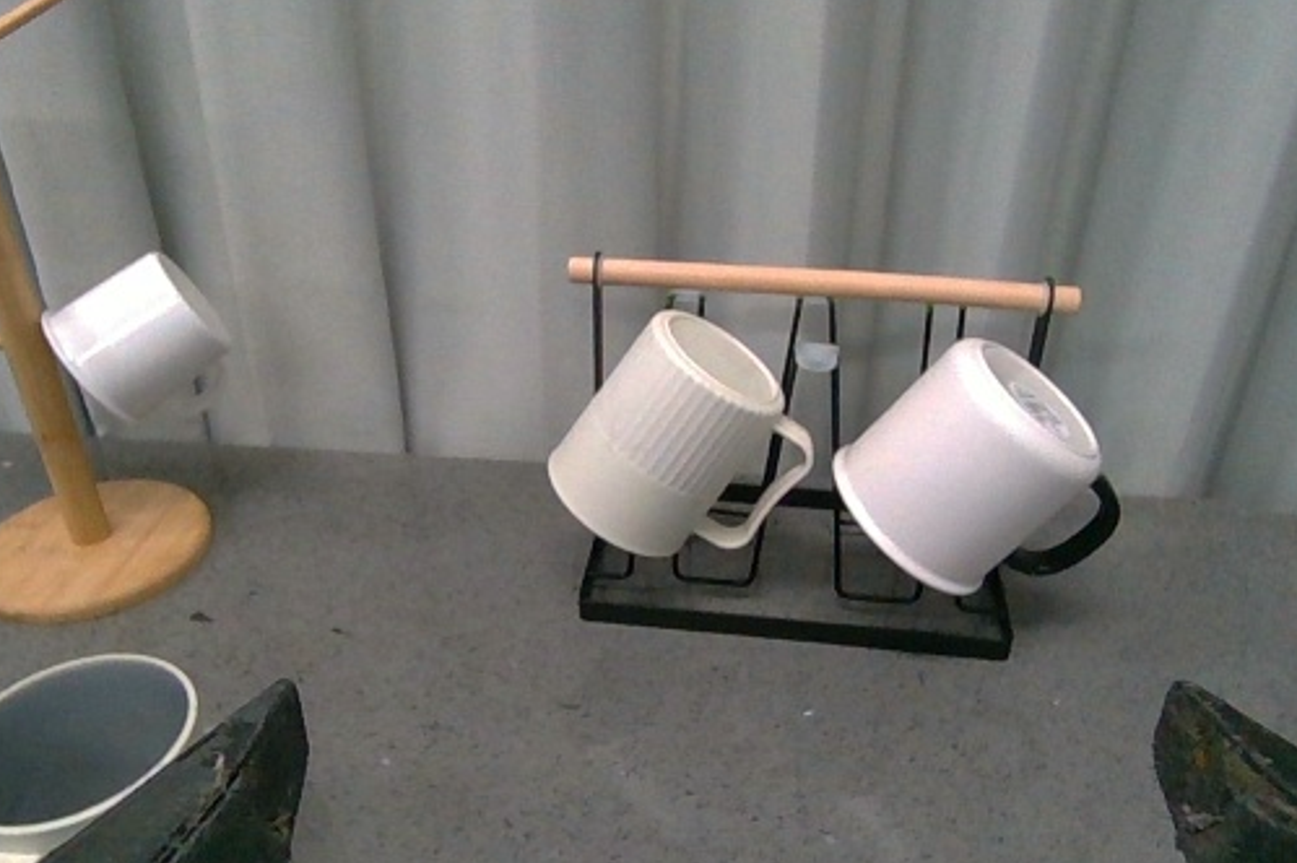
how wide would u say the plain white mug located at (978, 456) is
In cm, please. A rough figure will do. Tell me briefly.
11 centimetres

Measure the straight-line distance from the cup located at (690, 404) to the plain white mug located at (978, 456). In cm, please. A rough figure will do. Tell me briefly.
Best guess: 13 centimetres.

